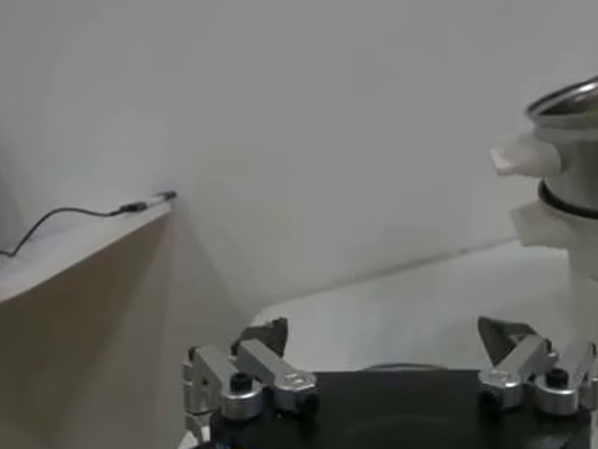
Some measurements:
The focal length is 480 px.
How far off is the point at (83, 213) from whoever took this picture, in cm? approximately 79.6 cm
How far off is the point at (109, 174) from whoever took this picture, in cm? approximately 78.3 cm
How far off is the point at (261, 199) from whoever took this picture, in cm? approximately 74.8 cm
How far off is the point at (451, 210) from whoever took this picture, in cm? approximately 70.0 cm
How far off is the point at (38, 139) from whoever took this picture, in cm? approximately 78.9 cm
